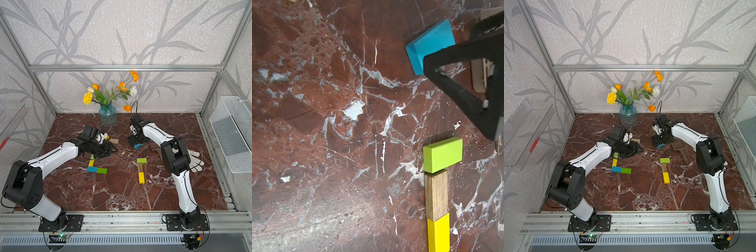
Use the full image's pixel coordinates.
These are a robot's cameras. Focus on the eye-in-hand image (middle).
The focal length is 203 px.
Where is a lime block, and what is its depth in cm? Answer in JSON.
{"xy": [442, 155], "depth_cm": 25.2}
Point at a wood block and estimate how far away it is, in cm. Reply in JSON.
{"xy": [435, 195], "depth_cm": 25.6}
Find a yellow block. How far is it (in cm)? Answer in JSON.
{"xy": [438, 239], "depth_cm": 27.4}
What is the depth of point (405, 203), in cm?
24.5
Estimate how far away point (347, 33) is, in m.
0.170
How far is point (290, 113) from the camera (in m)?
0.154
